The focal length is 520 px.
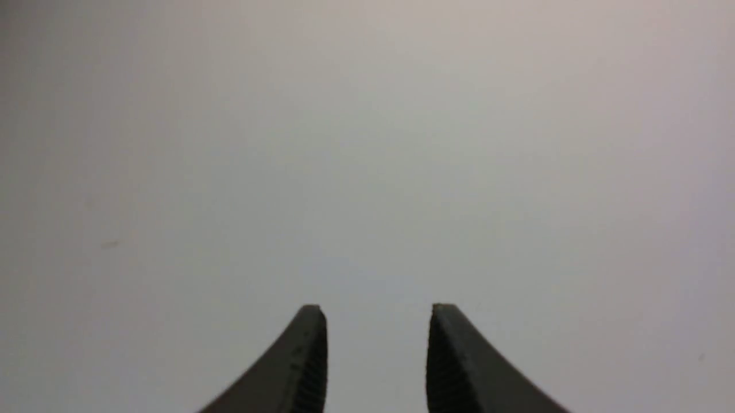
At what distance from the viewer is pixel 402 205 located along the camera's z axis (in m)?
0.603

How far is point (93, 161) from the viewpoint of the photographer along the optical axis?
1.944 ft

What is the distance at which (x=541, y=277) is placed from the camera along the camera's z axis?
0.600 metres

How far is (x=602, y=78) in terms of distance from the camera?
0.634 metres

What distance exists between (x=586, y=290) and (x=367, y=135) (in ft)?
1.019

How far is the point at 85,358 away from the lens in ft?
1.857

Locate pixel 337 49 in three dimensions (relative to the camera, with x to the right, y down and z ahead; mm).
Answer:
(-39, -196, 622)

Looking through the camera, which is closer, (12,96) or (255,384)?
(255,384)

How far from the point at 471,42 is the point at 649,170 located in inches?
10.31

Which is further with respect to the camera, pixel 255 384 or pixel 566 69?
pixel 566 69

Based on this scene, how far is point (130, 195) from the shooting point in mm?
590

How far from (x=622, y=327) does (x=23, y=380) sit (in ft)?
2.184

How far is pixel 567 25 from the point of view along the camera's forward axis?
2.098 feet

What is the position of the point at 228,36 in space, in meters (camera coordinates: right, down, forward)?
(-0.167, -0.209, 0.617)

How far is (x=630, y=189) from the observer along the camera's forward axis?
618mm

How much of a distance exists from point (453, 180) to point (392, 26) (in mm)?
203

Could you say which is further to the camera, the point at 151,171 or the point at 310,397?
the point at 151,171

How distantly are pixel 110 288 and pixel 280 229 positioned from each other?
19.6 centimetres

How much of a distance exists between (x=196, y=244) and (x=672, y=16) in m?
0.640

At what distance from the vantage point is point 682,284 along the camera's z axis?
607 millimetres

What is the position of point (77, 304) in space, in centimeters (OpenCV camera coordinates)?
(-32.1, 10.1, 57.3)
